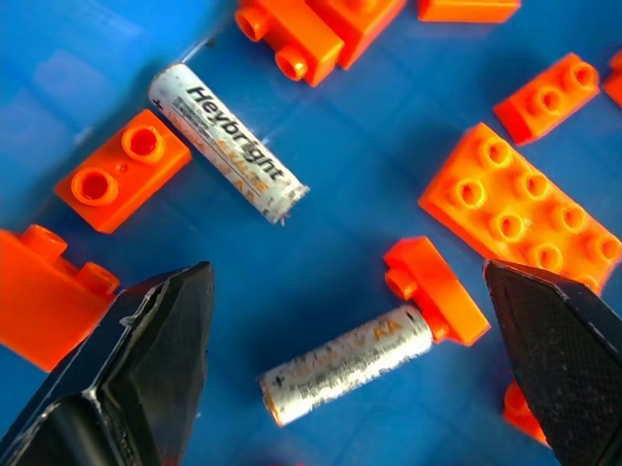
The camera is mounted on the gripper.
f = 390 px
What's the depth of the orange brick seen at (436, 289) in this frame? In centimeters, please. Leave out the unit.
Answer: 10.6
what depth is the surface at (539, 89) at
In centimeters, please. Leave out the unit.
Answer: 11.8
Please tell me the depth of the surface at (103, 17) as seen from the camera. In centimeters, please. Leave out the unit.
Answer: 10.6
For my depth test, please say which of the surface at (358, 154) and the surface at (54, 307) is the farther object.
Answer: surface at (358, 154)
Compute the depth of the surface at (354, 116) in camera coordinates. In centimeters, please. Leave out the unit.
Answer: 11.9
Depth reading at the surface at (463, 211)? In centimeters, please. Leave out the unit.
Answer: 11.2
